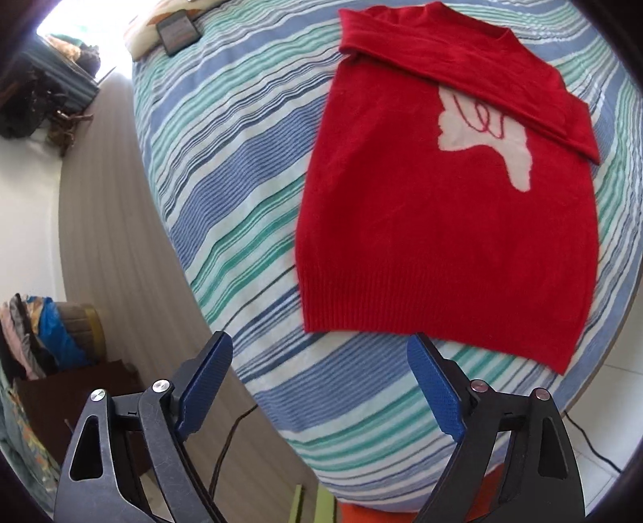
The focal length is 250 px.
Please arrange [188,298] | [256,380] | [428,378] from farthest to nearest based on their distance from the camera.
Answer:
1. [188,298]
2. [256,380]
3. [428,378]

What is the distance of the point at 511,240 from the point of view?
165 millimetres

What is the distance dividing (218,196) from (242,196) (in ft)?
0.089

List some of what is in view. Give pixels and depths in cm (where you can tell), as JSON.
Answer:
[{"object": "red knit sweater", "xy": [442, 241], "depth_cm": 17.6}, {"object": "striped bed", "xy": [240, 160], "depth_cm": 21.0}, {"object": "white tooth motif", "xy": [482, 133], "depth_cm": 17.8}, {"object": "dark cabinet", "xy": [74, 399]}, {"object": "phone", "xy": [179, 29]}]

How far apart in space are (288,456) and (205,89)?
0.903 metres

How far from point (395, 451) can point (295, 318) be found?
152 millimetres

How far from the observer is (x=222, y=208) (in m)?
0.211

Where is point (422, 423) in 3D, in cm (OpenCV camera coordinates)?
(8.9, 13.2, 16.4)

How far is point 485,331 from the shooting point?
164 mm

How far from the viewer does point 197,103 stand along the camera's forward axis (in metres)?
0.228

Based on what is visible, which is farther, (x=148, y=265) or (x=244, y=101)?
(x=148, y=265)

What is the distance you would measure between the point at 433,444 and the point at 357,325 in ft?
0.448

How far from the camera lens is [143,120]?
0.291 m

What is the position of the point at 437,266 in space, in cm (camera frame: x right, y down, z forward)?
(9.3, 0.0, 17.5)

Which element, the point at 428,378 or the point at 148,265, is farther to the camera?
the point at 148,265

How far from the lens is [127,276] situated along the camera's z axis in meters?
0.720

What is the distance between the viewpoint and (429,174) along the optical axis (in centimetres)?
18.1

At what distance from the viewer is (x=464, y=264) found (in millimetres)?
172
